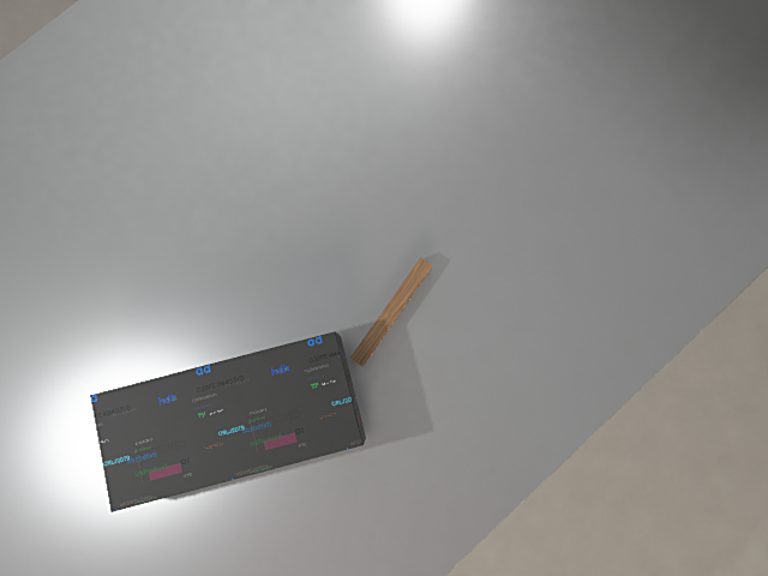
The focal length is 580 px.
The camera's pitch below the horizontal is 81°.
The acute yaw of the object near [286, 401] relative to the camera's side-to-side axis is 15°.
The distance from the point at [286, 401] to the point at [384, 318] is 12 cm.
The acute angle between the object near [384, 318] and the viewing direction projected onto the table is 36°.
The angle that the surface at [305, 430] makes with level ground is 0°.
